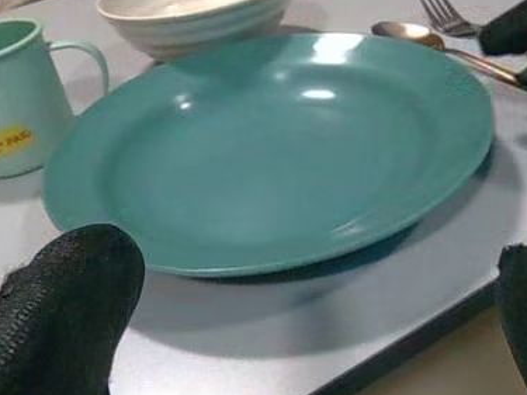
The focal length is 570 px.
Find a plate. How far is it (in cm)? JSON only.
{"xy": [280, 152], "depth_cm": 31.6}
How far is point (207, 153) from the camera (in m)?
0.326
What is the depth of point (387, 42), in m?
0.348
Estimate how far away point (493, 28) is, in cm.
28.1
